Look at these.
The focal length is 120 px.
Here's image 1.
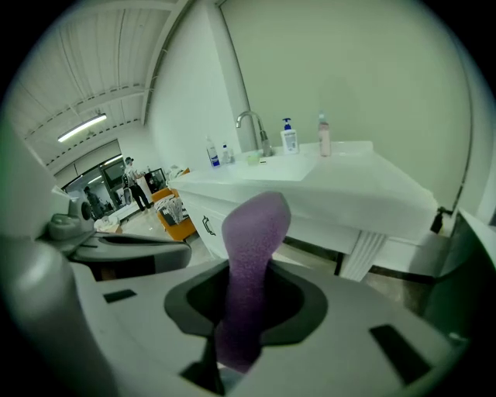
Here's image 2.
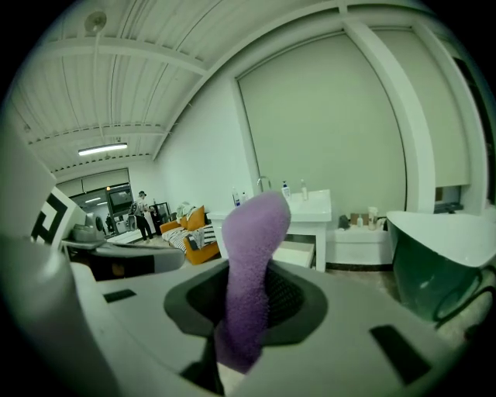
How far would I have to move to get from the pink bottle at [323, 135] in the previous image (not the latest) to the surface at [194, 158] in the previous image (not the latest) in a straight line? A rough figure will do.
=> around 1.4 m
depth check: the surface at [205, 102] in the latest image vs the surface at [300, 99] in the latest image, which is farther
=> the surface at [205, 102] in the latest image
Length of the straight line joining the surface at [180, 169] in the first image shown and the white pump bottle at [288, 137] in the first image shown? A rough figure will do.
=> around 1.9 m
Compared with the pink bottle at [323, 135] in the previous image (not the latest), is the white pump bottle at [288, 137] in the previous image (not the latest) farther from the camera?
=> yes
